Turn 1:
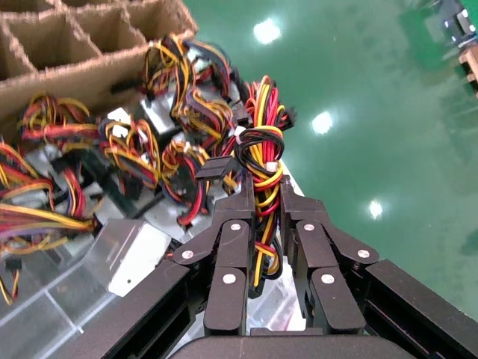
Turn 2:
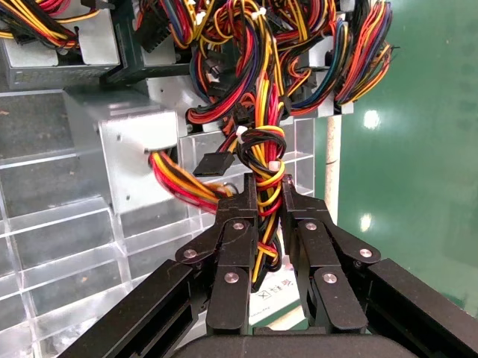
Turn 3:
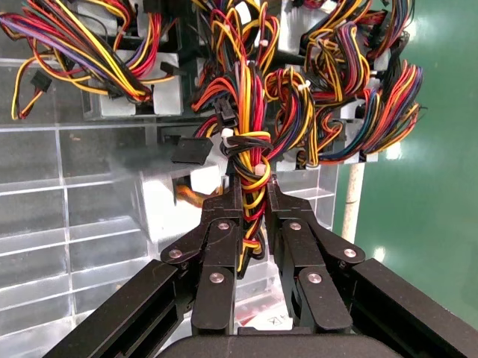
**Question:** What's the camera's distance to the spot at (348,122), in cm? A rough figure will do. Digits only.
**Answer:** 52

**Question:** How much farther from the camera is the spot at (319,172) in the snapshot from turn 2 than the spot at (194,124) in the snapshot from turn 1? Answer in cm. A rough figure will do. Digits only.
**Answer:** 14

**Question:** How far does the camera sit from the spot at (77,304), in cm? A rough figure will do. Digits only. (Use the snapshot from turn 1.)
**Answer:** 52

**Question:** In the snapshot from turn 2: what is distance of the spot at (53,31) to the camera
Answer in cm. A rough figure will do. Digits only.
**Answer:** 26

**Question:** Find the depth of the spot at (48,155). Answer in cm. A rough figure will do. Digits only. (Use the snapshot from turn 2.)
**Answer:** 41

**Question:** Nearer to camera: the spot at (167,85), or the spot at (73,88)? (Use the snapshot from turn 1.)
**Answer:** spot at (73,88)

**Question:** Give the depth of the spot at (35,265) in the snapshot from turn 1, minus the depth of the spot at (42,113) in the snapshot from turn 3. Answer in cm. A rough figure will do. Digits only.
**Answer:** 9

